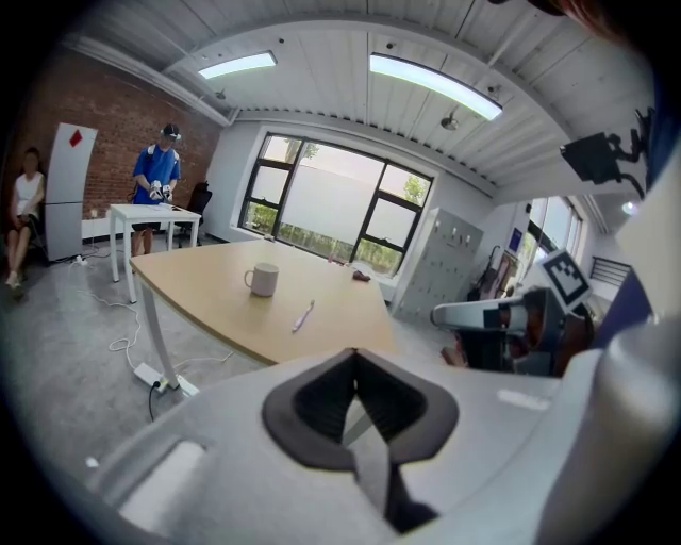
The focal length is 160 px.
[INFO] 3D dist the pale purple toothbrush at pixel (x=302, y=318) to the surface at (x=245, y=362) (m): 0.85
[INFO] range to the pale purple toothbrush at pixel (x=302, y=318) (m): 0.45
[INFO] the cream mug at pixel (x=262, y=280) camera depth (m): 0.46
[INFO] more distant: the surface at (x=393, y=312) or the surface at (x=245, y=362): surface at (x=393, y=312)
